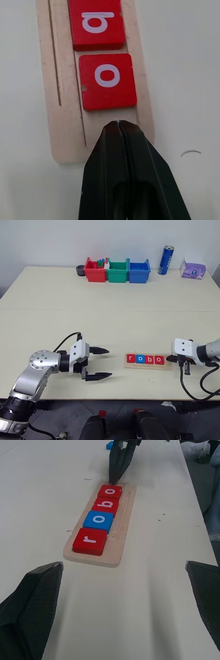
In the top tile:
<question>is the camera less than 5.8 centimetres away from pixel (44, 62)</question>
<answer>no</answer>
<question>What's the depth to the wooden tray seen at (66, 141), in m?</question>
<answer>Roughly 0.108 metres from the viewpoint.</answer>
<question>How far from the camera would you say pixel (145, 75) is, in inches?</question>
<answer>I'd say 5.0 inches.</answer>
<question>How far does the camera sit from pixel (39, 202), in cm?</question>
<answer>About 11.0 centimetres from the camera.</answer>
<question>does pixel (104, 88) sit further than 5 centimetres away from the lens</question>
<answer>yes</answer>
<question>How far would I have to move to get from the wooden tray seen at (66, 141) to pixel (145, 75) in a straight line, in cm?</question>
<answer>It's about 6.9 centimetres.</answer>
